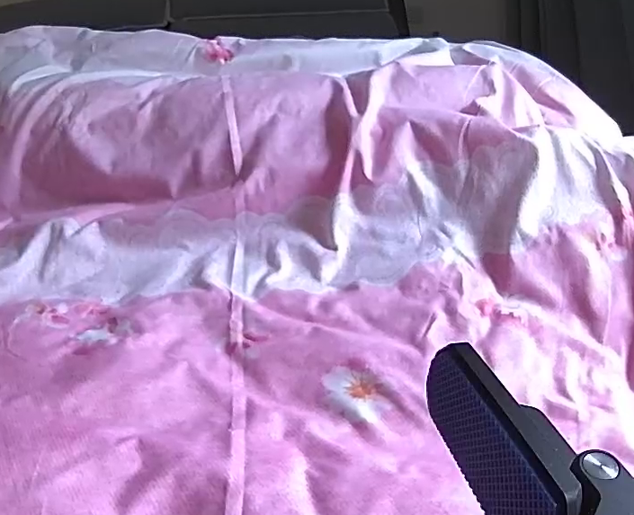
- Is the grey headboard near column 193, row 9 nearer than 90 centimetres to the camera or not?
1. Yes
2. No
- 2
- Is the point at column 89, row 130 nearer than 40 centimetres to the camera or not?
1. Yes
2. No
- 2
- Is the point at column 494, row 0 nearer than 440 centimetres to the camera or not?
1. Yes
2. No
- 1
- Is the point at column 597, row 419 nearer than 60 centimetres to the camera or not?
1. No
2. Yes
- 2
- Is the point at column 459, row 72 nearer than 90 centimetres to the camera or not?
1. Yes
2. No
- 1
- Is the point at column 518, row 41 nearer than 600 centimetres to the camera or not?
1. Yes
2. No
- 1
